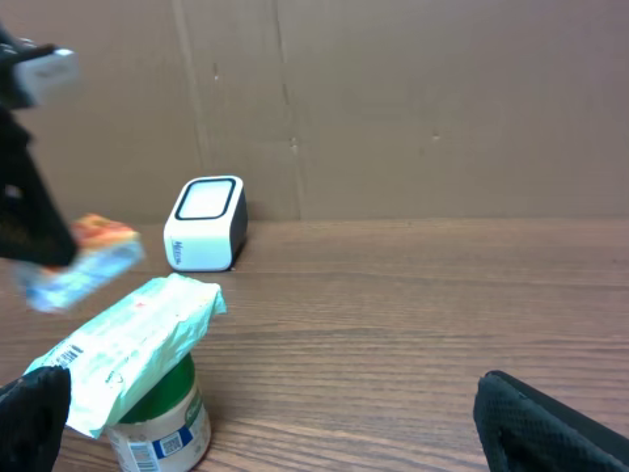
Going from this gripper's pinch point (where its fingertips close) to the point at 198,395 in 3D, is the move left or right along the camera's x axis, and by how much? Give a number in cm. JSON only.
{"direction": "left", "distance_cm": 7.0}

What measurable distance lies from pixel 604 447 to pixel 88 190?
796mm

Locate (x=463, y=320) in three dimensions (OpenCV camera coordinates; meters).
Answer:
(0.136, 0.078, 0.407)

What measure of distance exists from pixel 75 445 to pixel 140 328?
137 mm

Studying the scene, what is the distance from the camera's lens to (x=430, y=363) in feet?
1.177

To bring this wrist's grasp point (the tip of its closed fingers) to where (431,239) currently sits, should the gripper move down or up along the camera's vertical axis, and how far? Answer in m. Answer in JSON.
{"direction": "up", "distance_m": 0.030}

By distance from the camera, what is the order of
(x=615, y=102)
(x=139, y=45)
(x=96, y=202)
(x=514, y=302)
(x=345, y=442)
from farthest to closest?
(x=96, y=202) → (x=139, y=45) → (x=615, y=102) → (x=514, y=302) → (x=345, y=442)

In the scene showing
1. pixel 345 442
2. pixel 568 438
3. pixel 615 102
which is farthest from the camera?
pixel 615 102

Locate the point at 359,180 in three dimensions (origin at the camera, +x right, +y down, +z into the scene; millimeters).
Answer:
(63, -79, 612)

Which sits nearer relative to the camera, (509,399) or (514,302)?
(509,399)

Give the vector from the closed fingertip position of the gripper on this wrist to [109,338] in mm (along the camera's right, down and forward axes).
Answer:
(-115, 28, 152)

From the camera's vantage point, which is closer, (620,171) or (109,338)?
(109,338)

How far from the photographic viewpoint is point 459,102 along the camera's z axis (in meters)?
0.544

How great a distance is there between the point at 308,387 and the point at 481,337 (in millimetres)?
157

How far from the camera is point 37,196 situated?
22.0 cm

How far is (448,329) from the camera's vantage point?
397 millimetres

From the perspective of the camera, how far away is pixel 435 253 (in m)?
0.524

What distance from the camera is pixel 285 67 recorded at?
22.20 inches

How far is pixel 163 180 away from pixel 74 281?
45.9cm

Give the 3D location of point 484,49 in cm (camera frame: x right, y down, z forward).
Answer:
(19.7, -21.8, 51.3)

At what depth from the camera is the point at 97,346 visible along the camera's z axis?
0.239 metres

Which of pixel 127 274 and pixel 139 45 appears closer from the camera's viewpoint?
pixel 127 274

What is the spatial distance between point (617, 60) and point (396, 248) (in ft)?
1.030

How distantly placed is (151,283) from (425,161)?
41.0 cm

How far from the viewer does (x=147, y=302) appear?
27.9 cm

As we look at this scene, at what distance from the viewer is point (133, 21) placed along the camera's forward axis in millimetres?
574

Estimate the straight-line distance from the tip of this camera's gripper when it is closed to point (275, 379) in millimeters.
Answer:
275
